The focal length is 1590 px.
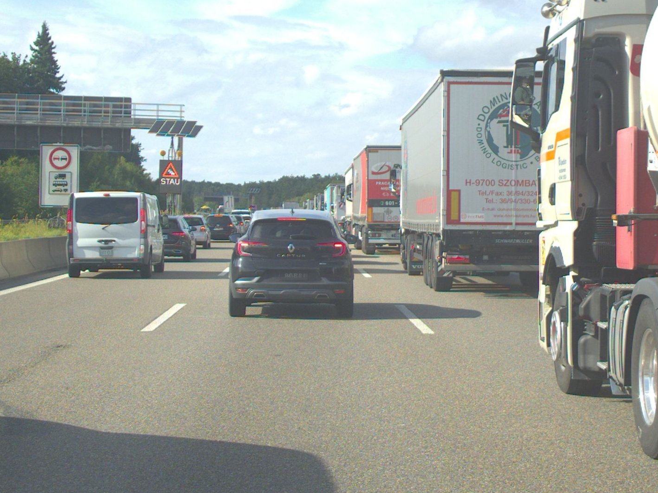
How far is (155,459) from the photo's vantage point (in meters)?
9.78

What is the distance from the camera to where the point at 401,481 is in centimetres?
901

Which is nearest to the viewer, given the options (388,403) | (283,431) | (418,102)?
(283,431)

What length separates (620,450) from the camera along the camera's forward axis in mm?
10114

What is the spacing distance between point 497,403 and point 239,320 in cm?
974

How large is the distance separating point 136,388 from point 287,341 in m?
4.95

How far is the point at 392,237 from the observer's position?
5744 centimetres

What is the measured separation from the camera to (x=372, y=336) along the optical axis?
19.4 metres

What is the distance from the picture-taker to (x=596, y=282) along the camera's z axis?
12729mm

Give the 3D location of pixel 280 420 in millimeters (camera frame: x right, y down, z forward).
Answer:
(-355, 1260, 11619)

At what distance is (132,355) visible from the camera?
55.1 feet

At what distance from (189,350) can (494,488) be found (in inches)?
345

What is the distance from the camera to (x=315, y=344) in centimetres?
1816

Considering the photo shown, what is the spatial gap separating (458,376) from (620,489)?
20.2 feet

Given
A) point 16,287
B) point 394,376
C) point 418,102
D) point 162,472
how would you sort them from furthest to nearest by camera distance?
1. point 16,287
2. point 418,102
3. point 394,376
4. point 162,472

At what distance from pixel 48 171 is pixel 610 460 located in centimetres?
4284

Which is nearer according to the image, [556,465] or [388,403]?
[556,465]

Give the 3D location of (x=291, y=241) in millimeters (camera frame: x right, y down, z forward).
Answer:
(-529, -72, 22171)

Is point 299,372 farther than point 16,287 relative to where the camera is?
No

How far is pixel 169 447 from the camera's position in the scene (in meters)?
10.2

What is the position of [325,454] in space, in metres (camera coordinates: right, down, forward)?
(-0.02, 1.29, 9.96)

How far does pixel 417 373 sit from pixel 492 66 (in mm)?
13396

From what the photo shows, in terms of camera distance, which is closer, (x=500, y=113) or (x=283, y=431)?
(x=283, y=431)
